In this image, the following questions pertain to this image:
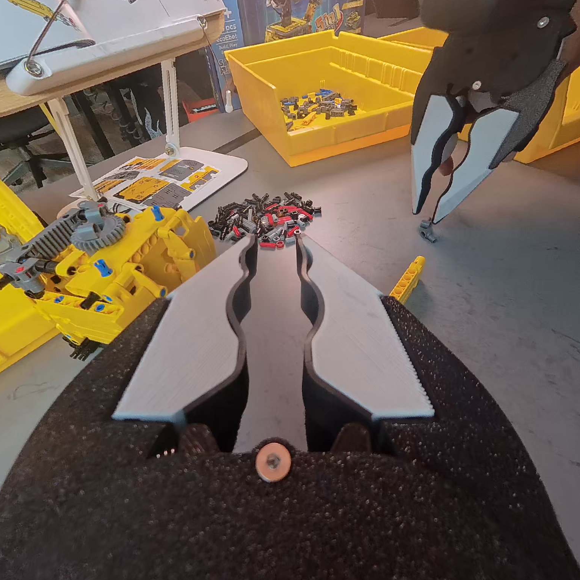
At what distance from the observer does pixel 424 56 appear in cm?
37.1

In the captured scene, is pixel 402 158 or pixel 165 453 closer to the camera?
pixel 165 453

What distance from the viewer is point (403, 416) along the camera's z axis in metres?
0.07

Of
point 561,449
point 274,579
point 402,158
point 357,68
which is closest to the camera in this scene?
point 274,579

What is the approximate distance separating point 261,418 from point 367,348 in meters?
0.14

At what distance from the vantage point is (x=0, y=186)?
0.22 m

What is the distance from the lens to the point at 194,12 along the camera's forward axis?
0.31 m

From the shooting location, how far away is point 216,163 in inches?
17.09

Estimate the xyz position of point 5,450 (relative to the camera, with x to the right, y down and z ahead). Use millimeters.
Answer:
(-183, 102, 198)

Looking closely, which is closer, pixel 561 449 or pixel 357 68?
pixel 561 449

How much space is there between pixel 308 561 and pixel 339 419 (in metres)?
0.03

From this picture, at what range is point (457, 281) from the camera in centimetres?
25.6

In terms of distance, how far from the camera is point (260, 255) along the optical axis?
0.30 metres

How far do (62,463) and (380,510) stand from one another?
56 millimetres

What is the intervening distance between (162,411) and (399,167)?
404mm

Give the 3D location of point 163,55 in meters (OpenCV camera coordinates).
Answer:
(-0.134, -0.251, 0.304)

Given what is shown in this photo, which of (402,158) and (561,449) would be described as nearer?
(561,449)

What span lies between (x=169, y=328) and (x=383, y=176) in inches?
14.27

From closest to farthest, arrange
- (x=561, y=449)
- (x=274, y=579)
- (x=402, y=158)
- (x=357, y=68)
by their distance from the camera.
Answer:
1. (x=274, y=579)
2. (x=561, y=449)
3. (x=402, y=158)
4. (x=357, y=68)

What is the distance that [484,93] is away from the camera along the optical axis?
0.753 feet

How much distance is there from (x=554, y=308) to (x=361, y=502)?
259 millimetres

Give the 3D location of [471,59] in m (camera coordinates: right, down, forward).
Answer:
(0.133, -0.170, 0.215)

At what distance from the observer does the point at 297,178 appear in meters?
0.39
